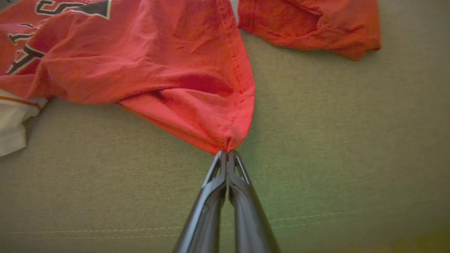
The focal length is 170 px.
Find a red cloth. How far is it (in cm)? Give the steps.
Location: (333, 25)
Opposite edges: (243, 30), (379, 30)
Size in pixels = 379 - 243 = 136 px
True size ≈ 13.4 cm
Distance = focal length · true size / size in pixels = 170 · 13.4 / 136 = 16.8 cm
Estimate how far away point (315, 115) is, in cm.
16.4
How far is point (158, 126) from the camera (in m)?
0.162
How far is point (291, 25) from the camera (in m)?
0.169
